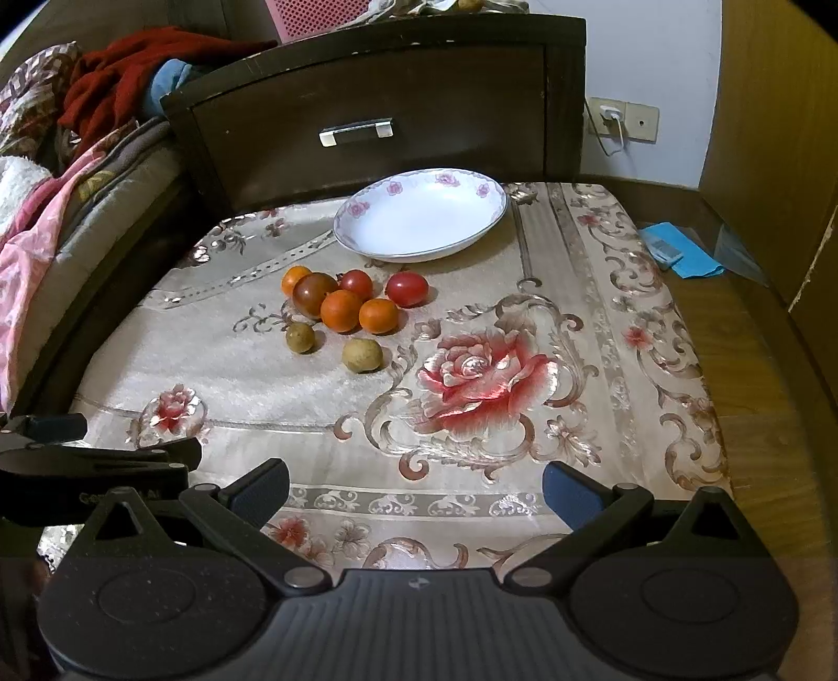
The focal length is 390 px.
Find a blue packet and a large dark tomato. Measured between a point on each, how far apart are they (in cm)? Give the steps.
Blue packet: at (674, 255), depth ~ 71.5 cm
Large dark tomato: at (313, 294), depth ~ 31.6 cm
Gap across the image ~ 67.2 cm
Depth gap = 71.5 - 31.6 = 39.9 cm
Straight-line distance = sqrt(gap across the image**2 + depth gap**2) = sqrt(67.2**2 + 39.9**2) = 78.2 cm
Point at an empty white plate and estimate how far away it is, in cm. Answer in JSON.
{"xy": [422, 215], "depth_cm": 41.2}
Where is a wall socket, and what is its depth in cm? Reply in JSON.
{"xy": [610, 118], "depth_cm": 65.6}
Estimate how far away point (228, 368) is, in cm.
31.4
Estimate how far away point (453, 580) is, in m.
0.05
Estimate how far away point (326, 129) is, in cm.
40.0
